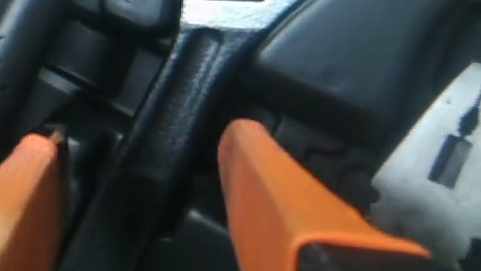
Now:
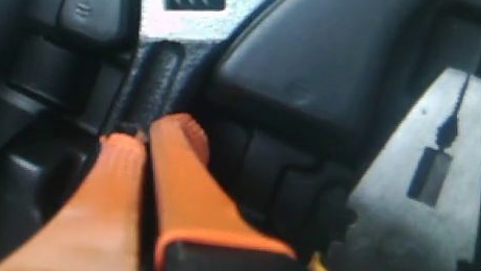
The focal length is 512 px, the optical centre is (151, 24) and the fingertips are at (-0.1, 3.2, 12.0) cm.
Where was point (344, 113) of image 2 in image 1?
[376, 100]
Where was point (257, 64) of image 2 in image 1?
[295, 52]
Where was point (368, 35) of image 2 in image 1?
[401, 29]
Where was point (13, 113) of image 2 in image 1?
[49, 92]
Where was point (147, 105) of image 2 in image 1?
[185, 88]
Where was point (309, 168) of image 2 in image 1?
[334, 152]
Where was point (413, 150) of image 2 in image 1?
[436, 137]
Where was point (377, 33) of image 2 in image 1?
[410, 27]
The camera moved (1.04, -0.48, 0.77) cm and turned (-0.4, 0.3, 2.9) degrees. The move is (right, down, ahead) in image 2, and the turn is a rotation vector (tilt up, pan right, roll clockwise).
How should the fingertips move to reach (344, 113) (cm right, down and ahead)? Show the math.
Match in image 1: (376, 100)
Lens distortion: small
Without the rotation = (376, 100) rotated by (0.4, -0.3, -2.9) degrees = (376, 85)
Disparity in x = 376 − 344 = 32 px
Pixels from centre = 376 − 151 = 225 px
Depth = (focal length × move right − pixels from centre × move ahead) ÷ disparity = (512 × 1.04 − 225 × 0.77) ÷ 32 = (532.48 − 173.25) ÷ 32 = 359.23 ÷ 32 = 11.2 cm
Right of the camera = (x − centre x) × depth ÷ focal length = (344 − 151) × 11.2 ÷ 512 = 4.2 cm
Down from the camera = (y − centre y) × depth ÷ focal length = (113 − 24) × 11.2 ÷ 512 = 1.9 cm
From the fingertips = (right, down, depth) − fingertips = (4.2, 1.9, 11.2) − (-0.1, 3.2, 12.0) = (4.3, -1.3, -0.8) cm
Is that point where the fingertips would close? maybe
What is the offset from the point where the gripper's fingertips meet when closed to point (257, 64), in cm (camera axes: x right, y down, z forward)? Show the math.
Match in image 1: (295, 52)
Lens distortion: small
Without the rotation = (295, 52) rotated by (0.4, -0.3, -2.9) degrees = (293, 41)
Disparity in x = 293 − 257 = 36 px
Pixels from centre = 293 − 151 = 142 px
Depth = (focal length × move right − pixels from centre × move ahead) ÷ disparity = (512 × 1.04 − 142 × 0.77) ÷ 36 = (532.48 − 109.34) ÷ 36 = 423.14 ÷ 36 = 11.8 cm
Right of the camera = (x − centre x) × depth ÷ focal length = (257 − 151) × 11.8 ÷ 512 = 2.4 cm
Down from the camera = (y − centre y) × depth ÷ focal length = (64 − 24) × 11.8 ÷ 512 = 0.9 cm
From the fingertips = (right, down, depth) − fingertips = (2.4, 0.9, 11.8) − (-0.1, 3.2, 12.0) = (2.5, -2.3, -0.2) cm
Is that point where the fingertips would close? no
